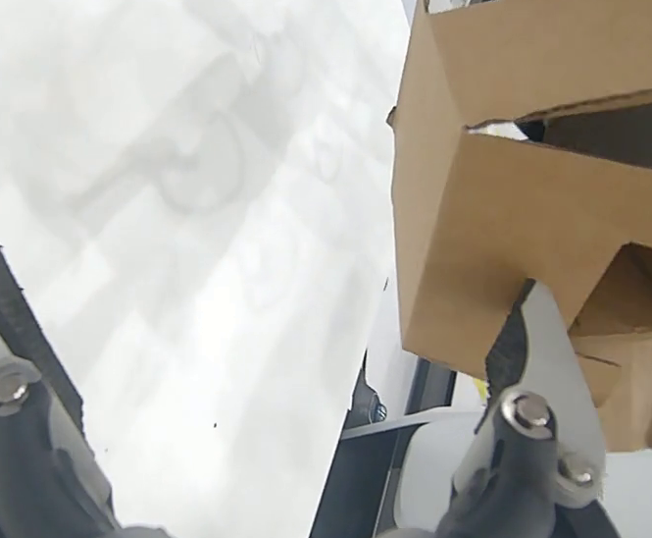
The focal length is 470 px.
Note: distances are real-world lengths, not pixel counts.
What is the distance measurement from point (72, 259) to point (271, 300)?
6.53 inches

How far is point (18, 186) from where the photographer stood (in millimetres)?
190

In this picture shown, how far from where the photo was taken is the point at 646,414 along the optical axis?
0.518 ft

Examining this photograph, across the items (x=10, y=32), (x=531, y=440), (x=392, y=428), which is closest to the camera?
(x=531, y=440)

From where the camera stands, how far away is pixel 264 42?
0.35m

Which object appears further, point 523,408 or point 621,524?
point 621,524

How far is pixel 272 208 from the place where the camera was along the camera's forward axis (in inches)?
14.05

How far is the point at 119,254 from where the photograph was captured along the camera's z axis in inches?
9.28

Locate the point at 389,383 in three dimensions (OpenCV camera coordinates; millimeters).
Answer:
(259, 468, 1964)

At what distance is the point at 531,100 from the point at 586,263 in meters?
0.04

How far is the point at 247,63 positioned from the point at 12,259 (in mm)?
219

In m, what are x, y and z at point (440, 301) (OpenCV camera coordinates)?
(0.033, 0.010, 0.140)

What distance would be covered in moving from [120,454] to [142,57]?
0.21 metres

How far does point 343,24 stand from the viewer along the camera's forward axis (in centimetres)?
46.8

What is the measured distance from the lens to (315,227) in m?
0.41

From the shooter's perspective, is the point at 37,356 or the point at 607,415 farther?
the point at 607,415

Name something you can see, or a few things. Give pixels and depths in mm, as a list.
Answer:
- carton (564, 208): 107 mm

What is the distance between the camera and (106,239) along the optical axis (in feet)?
0.75
